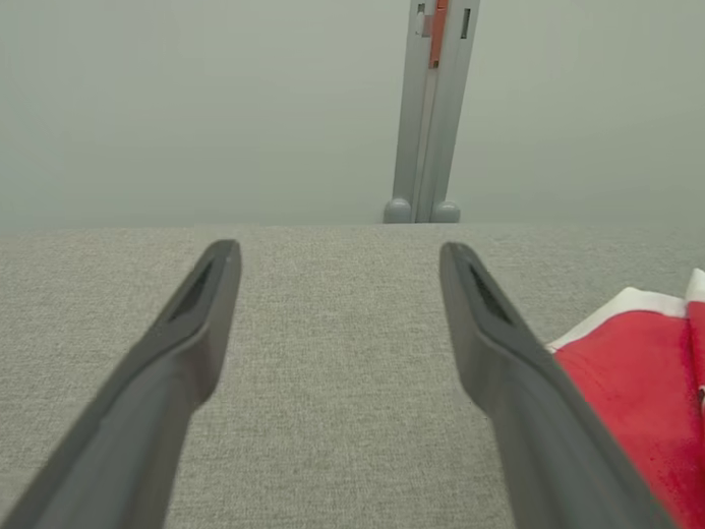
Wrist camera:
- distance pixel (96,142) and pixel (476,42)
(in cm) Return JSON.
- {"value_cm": 50.3}
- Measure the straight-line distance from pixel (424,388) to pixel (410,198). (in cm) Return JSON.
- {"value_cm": 50.4}
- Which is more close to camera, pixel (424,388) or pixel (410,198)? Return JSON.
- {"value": "pixel (424,388)"}
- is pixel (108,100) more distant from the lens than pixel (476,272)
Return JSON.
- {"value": true}
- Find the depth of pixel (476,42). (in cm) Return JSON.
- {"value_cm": 60.3}
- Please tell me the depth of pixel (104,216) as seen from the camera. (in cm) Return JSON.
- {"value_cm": 68.0}
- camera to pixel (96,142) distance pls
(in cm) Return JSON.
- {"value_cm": 62.4}
